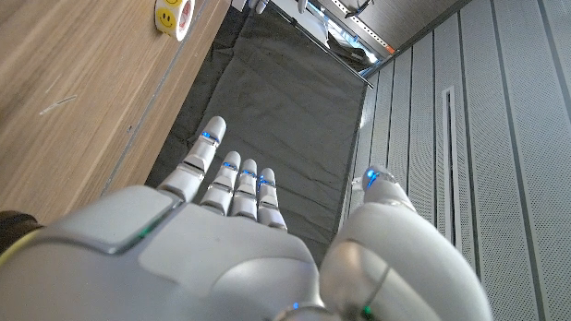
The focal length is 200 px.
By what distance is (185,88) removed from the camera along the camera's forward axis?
0.613 m

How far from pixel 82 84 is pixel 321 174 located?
93.1 cm

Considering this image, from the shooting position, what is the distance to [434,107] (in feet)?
5.257

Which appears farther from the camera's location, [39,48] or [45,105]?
[45,105]

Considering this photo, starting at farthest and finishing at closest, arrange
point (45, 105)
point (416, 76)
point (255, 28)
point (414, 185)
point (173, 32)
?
point (416, 76)
point (414, 185)
point (255, 28)
point (173, 32)
point (45, 105)

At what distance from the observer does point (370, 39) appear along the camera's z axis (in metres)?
2.066

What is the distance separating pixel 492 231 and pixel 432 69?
1239mm

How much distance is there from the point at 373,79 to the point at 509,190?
1.660 metres

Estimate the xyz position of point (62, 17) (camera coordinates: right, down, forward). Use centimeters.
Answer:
(-16.0, -9.4, 14.8)

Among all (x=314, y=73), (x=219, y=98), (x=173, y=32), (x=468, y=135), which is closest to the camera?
(x=173, y=32)

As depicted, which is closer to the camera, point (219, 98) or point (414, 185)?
point (219, 98)

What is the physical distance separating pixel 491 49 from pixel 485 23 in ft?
0.749

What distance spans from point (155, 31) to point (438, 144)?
1.745 metres

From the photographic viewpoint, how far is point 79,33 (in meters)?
0.168

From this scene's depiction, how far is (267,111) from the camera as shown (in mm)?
930

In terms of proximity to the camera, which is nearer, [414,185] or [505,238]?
[505,238]

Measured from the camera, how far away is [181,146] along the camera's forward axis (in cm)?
72.0

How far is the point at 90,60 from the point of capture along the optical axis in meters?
0.190

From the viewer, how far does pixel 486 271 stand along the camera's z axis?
102.7 centimetres

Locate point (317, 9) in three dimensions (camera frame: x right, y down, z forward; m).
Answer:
(0.291, -1.286, 1.936)

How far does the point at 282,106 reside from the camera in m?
0.970

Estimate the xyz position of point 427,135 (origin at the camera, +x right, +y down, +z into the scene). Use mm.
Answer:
(1079, -177, 1580)

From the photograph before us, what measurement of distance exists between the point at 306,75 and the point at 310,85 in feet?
0.170
